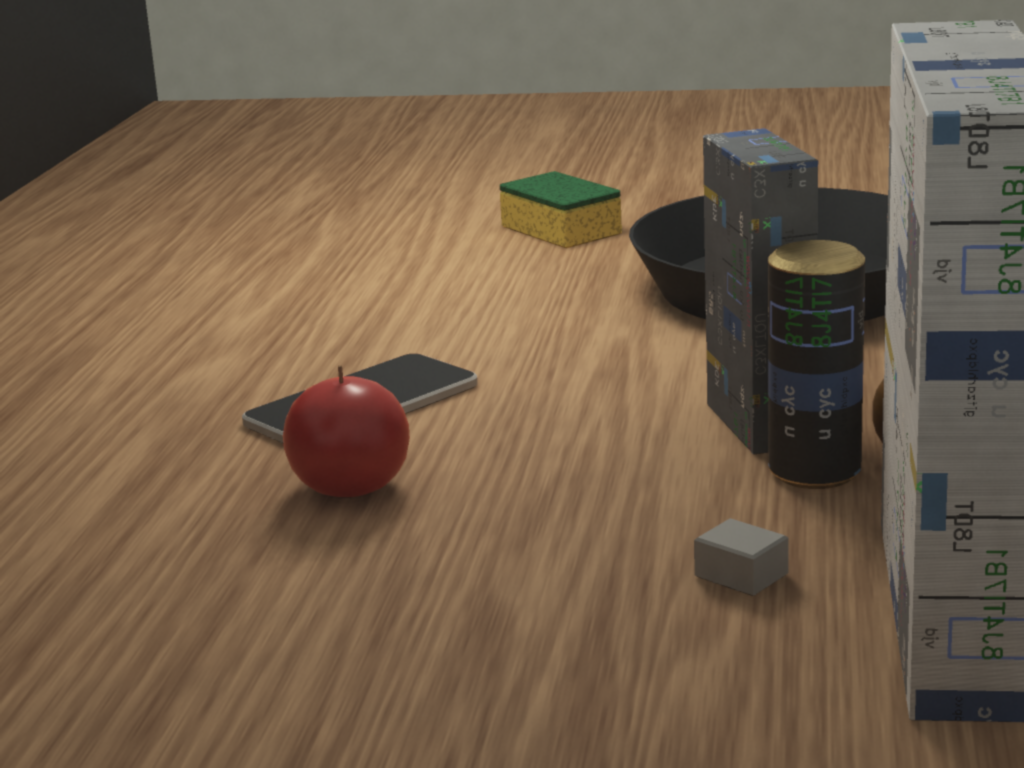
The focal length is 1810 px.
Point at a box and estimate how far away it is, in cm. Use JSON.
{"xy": [739, 247], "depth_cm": 105.4}
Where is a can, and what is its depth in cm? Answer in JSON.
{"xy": [815, 362], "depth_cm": 99.8}
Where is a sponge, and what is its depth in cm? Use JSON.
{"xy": [561, 209], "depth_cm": 148.2}
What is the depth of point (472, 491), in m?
1.05
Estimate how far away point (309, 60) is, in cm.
368.7
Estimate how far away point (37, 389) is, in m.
1.25
